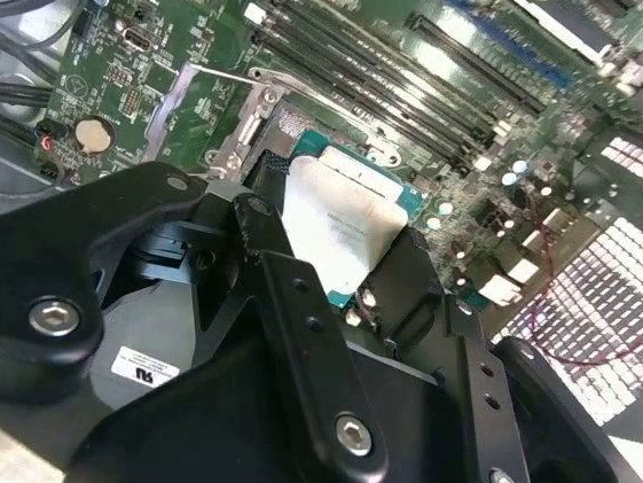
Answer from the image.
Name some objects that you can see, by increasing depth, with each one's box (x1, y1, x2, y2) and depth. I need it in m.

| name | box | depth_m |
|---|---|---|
| black RAM slot | [409, 15, 546, 116] | 0.239 |
| black RAM slot | [285, 17, 491, 141] | 0.241 |
| black RAM slot | [256, 31, 464, 168] | 0.252 |
| black RAM slot | [274, 23, 481, 151] | 0.253 |

